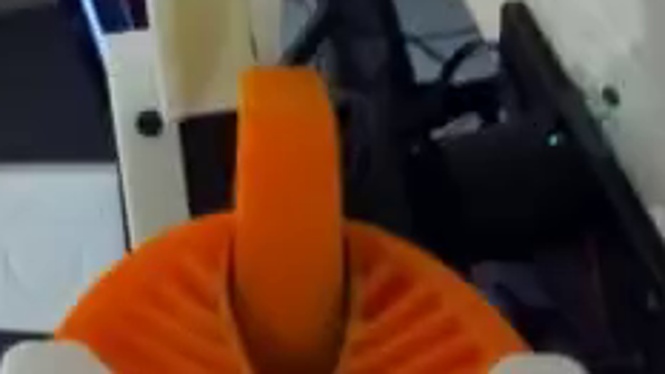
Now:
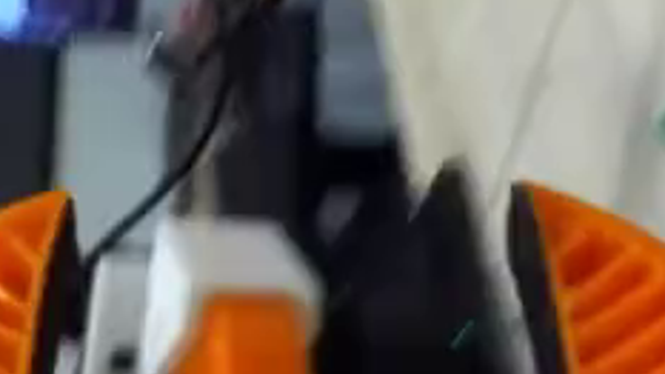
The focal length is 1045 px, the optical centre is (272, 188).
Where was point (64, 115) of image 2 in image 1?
hidden
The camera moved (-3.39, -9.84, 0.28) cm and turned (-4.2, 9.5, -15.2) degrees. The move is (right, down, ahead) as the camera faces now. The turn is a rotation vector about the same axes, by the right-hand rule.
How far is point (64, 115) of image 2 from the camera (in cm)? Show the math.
In image 1: hidden, so can't triangulate
Depth ≈ 299.6 cm
